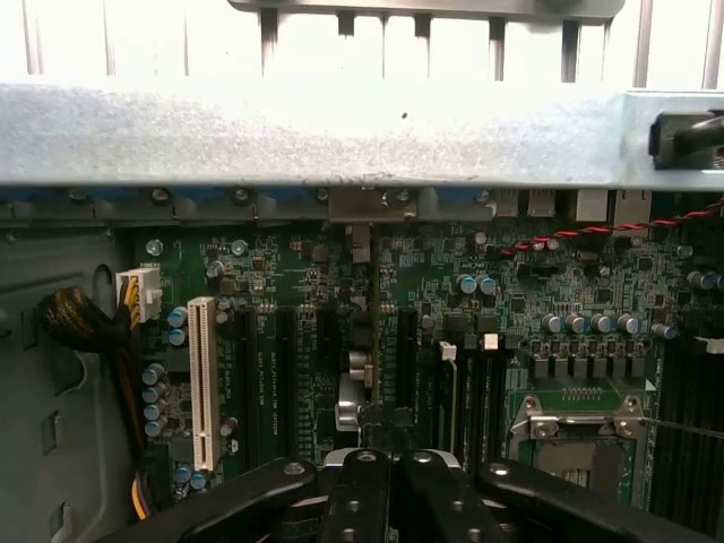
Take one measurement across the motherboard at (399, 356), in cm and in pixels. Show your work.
True size ≈ 27.7 cm
Opposite edges: (143, 352), (664, 361)
Apparent size = √((664 - 143)² + (361 - 352)²) = 521 px
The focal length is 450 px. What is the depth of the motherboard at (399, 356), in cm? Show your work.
Distance from the camera = focal length · true size / apparent size = 450 · 27.7 / 521 = 23.9 cm
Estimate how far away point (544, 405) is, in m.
0.24
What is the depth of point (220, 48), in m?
0.23
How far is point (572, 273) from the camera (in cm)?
23.1
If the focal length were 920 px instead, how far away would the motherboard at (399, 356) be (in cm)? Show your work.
Distance from the camera = focal length · true size / apparent size = 920 · 27.7 / 521 = 48.9 cm
